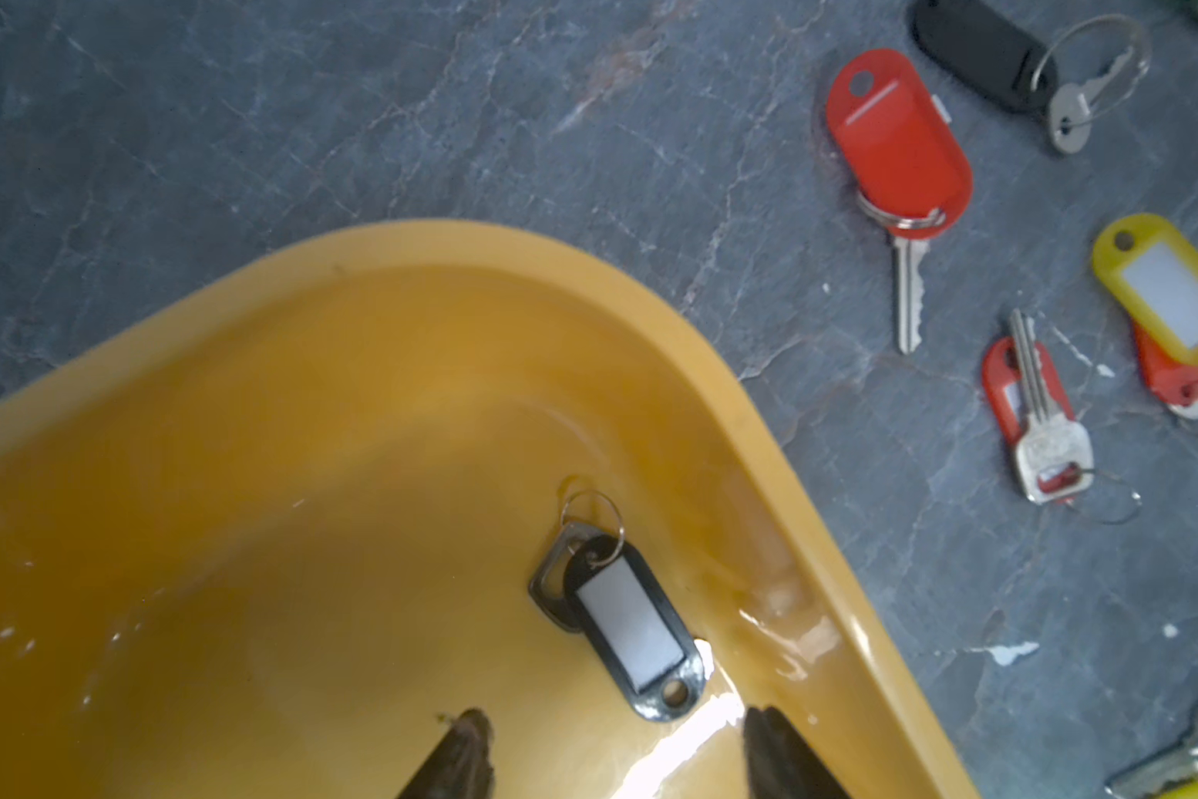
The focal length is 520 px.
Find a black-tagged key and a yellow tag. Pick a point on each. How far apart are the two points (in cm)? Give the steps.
Black-tagged key: at (620, 605), depth ≈ 13.0 cm
Yellow tag: at (1159, 277), depth ≈ 15.4 cm
Gap in the image plane ≈ 18.2 cm
Depth gap = 15.4 − 13.0 = 2.4 cm
Distance = √(gap in the image plane² + depth gap²) = √(18.2² + 2.4²) = 18.4 cm
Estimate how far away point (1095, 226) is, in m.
0.16
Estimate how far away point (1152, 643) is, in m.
0.16
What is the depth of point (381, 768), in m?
0.13
